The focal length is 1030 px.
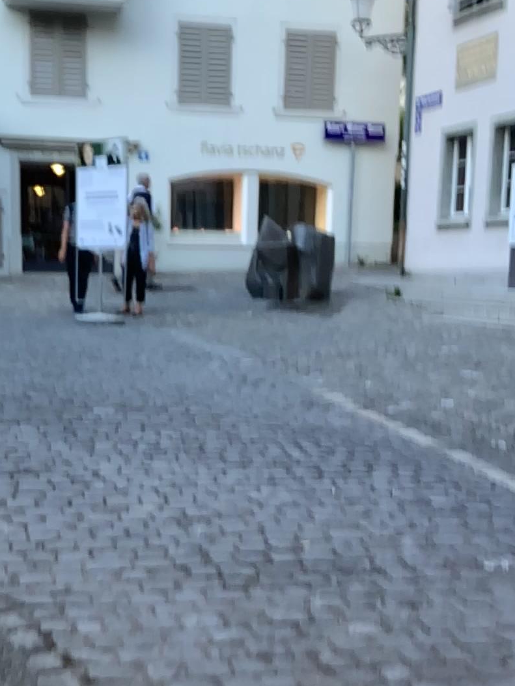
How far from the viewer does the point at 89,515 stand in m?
4.46

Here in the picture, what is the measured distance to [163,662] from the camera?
9.97 feet

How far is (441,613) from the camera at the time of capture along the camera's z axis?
144 inches

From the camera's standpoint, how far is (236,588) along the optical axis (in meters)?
3.75

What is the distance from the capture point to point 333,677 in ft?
9.96

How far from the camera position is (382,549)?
4331mm

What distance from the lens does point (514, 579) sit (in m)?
4.11
